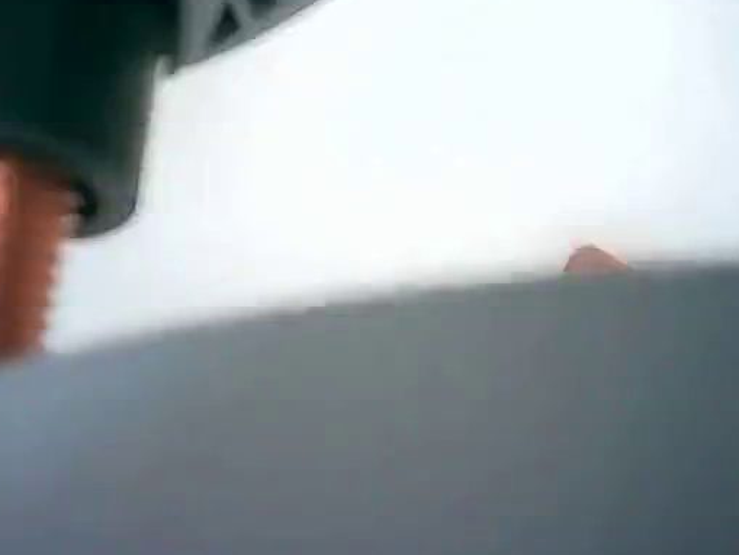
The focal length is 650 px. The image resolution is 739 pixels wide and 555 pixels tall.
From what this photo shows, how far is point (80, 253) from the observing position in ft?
0.939

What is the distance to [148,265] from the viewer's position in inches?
11.10

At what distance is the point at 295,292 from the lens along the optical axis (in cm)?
27.0

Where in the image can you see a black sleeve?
(23,73)

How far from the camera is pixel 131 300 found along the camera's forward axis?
0.274 metres
